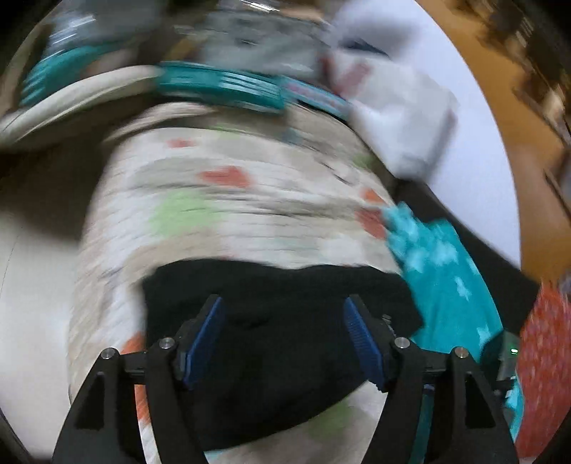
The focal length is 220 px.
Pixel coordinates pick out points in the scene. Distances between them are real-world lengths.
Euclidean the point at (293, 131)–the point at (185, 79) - 300 millimetres
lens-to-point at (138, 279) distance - 200 millimetres
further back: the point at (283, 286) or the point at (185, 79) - the point at (185, 79)
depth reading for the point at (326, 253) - 357 millimetres
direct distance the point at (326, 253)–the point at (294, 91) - 471 millimetres
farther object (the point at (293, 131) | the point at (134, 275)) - the point at (293, 131)
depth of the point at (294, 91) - 516 millimetres
